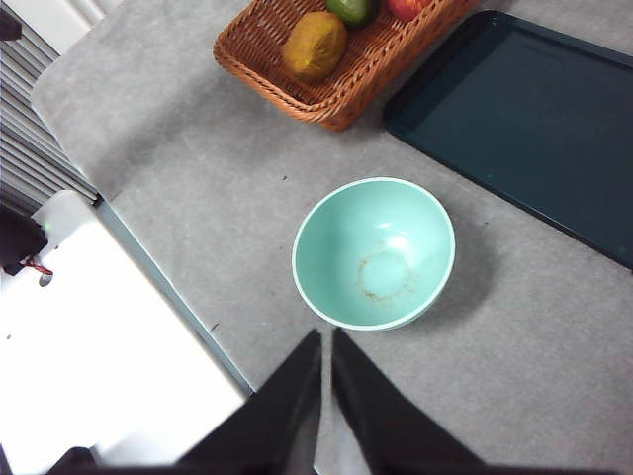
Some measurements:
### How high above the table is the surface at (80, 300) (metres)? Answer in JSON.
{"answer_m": 0.000}

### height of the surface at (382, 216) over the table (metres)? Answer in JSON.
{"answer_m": 0.018}

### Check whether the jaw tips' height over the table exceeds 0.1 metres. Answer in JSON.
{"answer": true}

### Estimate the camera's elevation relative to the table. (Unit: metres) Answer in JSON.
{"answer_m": 0.343}

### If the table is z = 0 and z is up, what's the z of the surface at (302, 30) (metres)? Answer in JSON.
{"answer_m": 0.053}

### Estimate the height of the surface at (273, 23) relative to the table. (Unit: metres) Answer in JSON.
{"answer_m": 0.037}

